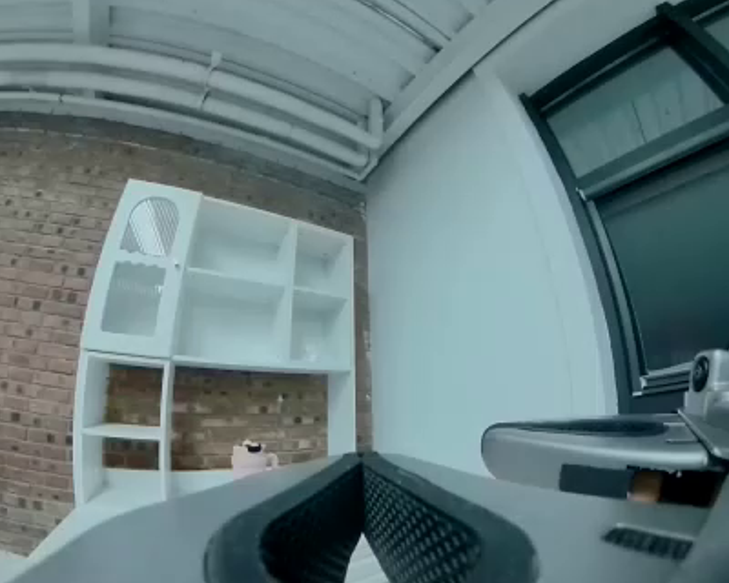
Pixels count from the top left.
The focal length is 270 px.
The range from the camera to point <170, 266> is 0.81 m.
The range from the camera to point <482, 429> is 0.87 m.
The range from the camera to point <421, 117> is 1.54 m.
